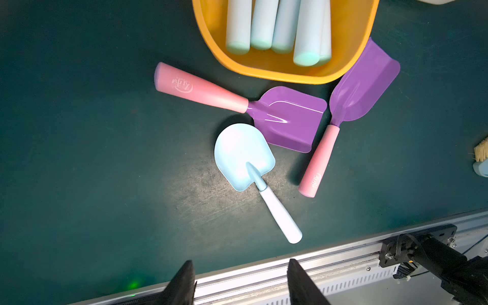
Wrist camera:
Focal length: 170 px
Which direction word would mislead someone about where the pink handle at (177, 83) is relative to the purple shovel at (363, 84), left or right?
Right
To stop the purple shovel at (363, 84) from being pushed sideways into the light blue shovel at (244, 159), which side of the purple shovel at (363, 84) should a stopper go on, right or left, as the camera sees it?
Left
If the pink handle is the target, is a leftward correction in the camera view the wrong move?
No
